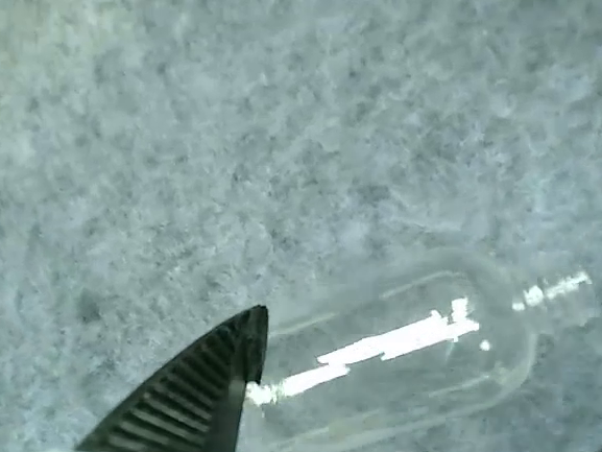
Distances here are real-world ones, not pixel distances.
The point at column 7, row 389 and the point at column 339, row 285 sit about 141 mm from each other.
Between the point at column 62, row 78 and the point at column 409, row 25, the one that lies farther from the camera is the point at column 62, row 78.
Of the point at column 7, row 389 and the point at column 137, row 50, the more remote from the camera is the point at column 7, row 389.
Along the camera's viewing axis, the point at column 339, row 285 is 145 mm out.
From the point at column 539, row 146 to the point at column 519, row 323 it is 51 mm.
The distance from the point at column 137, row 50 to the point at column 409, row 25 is 77 mm.
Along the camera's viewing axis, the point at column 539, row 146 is 123 mm out.
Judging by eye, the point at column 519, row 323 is 137 mm from the camera.
